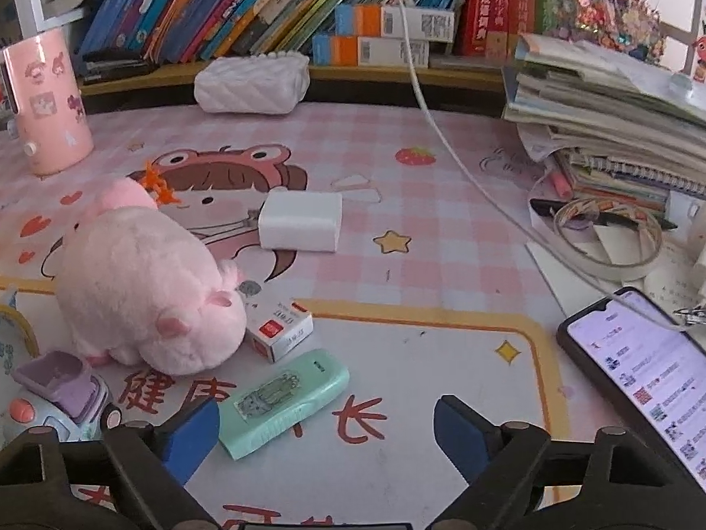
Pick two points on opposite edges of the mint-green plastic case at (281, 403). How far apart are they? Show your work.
Physical size ≈ 2.3 cm
Edges: (267, 379), (295, 424)
Apparent size = √((295 - 267)² + (424 - 379)²) = 53 px
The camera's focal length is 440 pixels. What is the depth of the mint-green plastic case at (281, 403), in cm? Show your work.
Distance from the camera = focal length × physical size / apparent size = 440 × 2.3 / 53 = 19.1 cm
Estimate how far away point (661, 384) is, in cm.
17.7
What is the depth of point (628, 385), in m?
0.18
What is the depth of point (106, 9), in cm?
52.3
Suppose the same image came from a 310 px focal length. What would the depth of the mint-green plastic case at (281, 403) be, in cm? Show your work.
Distance from the camera = focal length × physical size / apparent size = 310 × 2.3 / 53 = 13.5 cm
